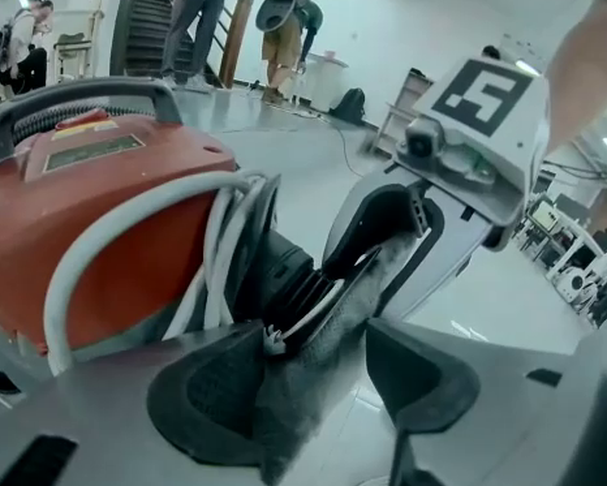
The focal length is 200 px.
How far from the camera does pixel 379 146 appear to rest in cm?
250.1

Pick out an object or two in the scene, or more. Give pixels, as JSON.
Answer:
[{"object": "fabric", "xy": [322, 328]}]

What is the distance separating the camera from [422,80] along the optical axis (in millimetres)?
1790

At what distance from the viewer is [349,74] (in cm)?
223.7

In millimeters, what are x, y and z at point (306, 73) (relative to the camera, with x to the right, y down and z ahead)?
(35, -2612, 2416)

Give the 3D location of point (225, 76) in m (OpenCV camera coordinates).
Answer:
(-0.969, -2.022, 1.840)

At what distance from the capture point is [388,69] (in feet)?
6.463

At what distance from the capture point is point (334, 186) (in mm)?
1216

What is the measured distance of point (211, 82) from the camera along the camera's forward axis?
186.5cm

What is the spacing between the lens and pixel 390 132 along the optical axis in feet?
7.772

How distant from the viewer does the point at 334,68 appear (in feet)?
6.593
